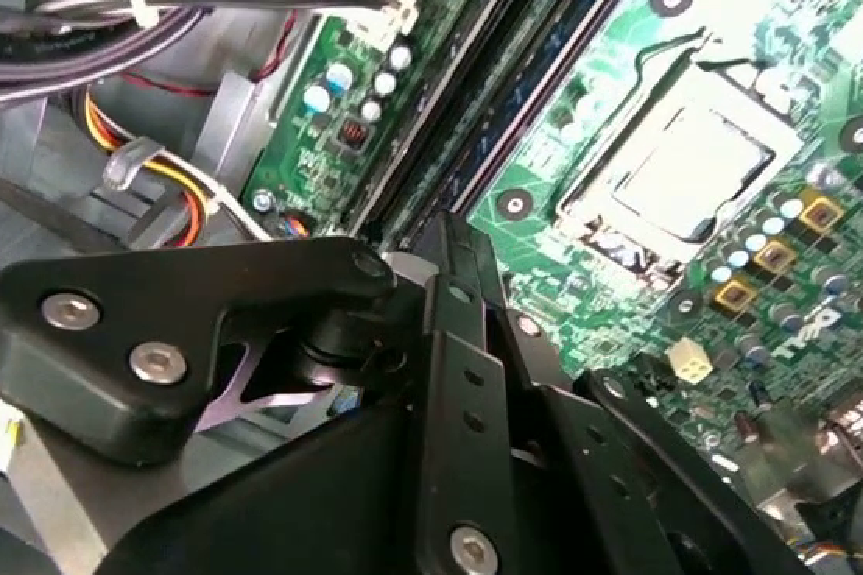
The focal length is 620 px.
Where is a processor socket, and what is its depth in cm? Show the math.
Pixel: (695, 147)
Endpoints: (632, 239), (736, 84)
Apparent size = √((736 - 632)² + (239 - 84)²) = 187 px
Physical size ≈ 5.5 cm
Distance from the camera = focal length · physical size / apparent size = 620 · 5.5 / 187 = 18.2 cm
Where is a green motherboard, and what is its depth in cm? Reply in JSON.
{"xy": [695, 214], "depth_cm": 20.0}
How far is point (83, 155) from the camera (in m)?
0.188
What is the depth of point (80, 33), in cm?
13.5
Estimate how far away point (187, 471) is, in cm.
7.4
